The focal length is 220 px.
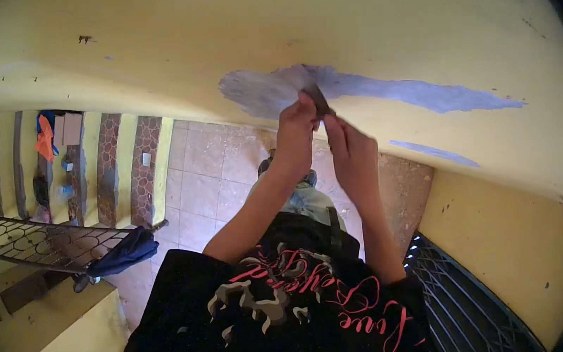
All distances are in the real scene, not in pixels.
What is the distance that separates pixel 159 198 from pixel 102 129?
892mm

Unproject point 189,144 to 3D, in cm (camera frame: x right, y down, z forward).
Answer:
(-85.2, -29.2, 186.4)

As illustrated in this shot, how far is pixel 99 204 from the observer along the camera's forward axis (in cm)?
154.2

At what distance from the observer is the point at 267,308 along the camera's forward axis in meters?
0.219

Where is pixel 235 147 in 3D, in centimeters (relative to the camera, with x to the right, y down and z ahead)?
(-40.0, -24.8, 186.5)

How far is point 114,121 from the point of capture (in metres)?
1.441

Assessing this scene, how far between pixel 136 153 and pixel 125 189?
37.5 centimetres

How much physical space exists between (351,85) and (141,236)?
1750 millimetres

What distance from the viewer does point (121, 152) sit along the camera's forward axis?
4.923 ft

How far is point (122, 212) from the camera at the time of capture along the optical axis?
5.565 ft

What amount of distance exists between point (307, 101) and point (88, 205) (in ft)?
7.374

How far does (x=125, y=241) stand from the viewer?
1.279m

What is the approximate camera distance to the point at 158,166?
5.795 ft

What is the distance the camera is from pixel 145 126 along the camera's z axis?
165.1 cm

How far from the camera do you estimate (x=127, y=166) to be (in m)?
1.628

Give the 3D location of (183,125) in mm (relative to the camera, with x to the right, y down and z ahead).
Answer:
(-921, -483, 1856)
